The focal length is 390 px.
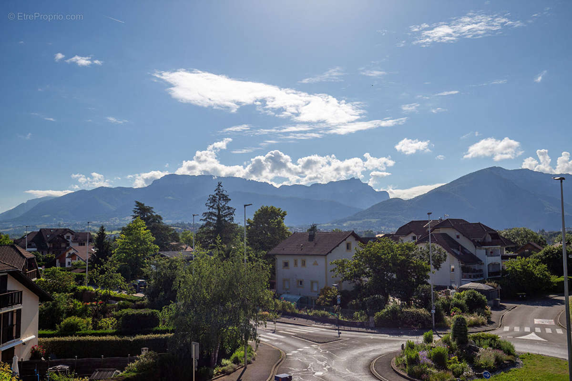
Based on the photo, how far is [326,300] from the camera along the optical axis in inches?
1905

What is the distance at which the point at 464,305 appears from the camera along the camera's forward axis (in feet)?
140

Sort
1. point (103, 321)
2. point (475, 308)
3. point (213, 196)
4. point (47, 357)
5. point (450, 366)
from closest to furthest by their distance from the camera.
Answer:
point (450, 366), point (47, 357), point (103, 321), point (475, 308), point (213, 196)

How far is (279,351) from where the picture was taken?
30750mm

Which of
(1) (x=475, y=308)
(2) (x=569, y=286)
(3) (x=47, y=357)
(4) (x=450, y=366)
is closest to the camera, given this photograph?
(4) (x=450, y=366)

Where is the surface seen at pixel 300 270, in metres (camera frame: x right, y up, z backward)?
(2.10, -11.91, -57.69)

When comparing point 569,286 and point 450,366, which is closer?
point 450,366

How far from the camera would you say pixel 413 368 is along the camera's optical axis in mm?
24000

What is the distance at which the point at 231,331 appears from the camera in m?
24.9

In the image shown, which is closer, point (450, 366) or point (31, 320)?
point (450, 366)

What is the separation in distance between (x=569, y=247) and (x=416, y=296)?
1507 inches

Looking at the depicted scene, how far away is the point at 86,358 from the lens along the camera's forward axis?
2670cm

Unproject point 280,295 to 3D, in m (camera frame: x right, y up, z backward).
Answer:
(-0.72, -15.22, -56.00)

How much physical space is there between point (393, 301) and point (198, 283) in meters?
27.0

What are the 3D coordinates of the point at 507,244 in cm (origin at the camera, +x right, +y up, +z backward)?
(4071, -984, -7094)

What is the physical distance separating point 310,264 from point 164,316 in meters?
29.0

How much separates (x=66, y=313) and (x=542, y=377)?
120 feet

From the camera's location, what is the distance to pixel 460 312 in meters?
41.5

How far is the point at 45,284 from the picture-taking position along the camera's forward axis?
42.9 metres

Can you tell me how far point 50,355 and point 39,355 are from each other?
1031mm

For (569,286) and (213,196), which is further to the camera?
(213,196)

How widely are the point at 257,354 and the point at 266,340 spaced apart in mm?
5453

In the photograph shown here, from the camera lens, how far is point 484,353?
84.1ft
